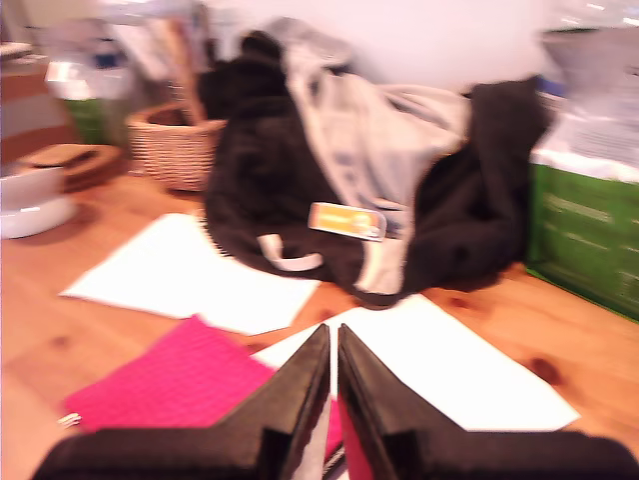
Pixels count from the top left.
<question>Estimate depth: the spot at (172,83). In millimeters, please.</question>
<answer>982 mm</answer>
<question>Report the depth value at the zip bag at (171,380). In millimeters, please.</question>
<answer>367 mm</answer>
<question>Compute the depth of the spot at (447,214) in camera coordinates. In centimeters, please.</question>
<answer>47.7 cm</answer>
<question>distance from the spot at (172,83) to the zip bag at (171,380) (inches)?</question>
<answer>31.2 in</answer>
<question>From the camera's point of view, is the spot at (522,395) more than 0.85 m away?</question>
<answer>no</answer>
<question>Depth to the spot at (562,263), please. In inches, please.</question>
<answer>18.0 in</answer>
